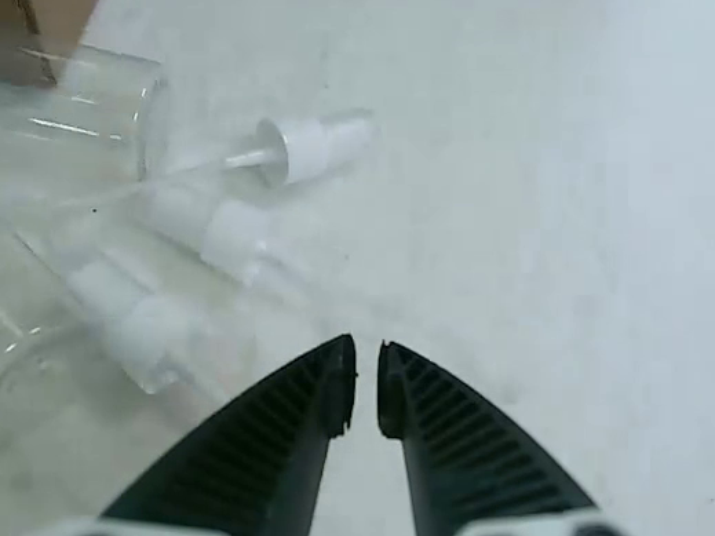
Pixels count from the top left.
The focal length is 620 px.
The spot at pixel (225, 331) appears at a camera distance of 19.9cm.
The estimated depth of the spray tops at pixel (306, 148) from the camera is 21.3cm.
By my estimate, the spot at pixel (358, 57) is 26.7cm from the camera.
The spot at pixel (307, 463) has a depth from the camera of 10.3cm.
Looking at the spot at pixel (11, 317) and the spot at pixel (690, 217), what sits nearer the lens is the spot at pixel (11, 317).
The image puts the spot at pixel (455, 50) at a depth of 27.9cm.
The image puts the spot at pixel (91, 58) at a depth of 24.4cm.
